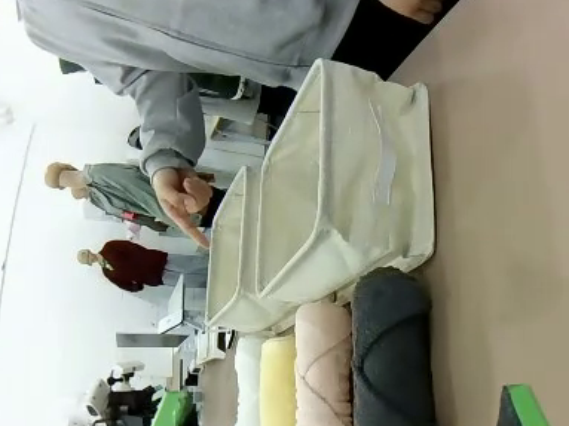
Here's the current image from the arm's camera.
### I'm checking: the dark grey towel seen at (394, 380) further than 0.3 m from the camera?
yes

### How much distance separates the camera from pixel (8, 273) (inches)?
188.7 in

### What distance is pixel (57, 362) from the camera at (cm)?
465.4 cm

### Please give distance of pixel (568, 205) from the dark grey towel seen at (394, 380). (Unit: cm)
22.4 cm

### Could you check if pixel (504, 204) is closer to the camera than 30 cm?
no

